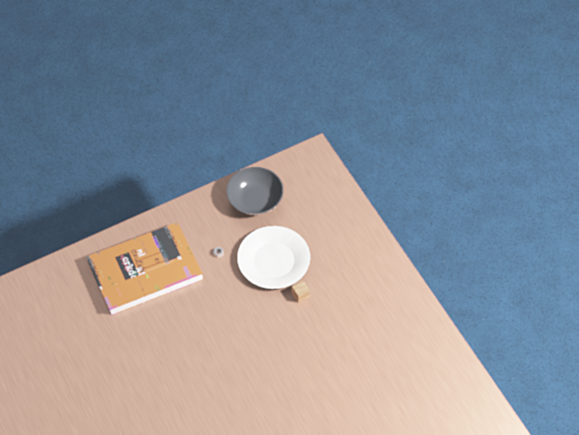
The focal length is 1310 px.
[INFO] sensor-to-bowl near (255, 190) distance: 9.6ft.
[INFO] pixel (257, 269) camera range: 9.3ft.
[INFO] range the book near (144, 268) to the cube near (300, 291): 1.1ft.
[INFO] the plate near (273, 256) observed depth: 9.3ft.
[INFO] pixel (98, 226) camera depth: 11.9ft.
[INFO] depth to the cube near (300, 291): 9.1ft.
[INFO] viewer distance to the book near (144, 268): 9.2ft.
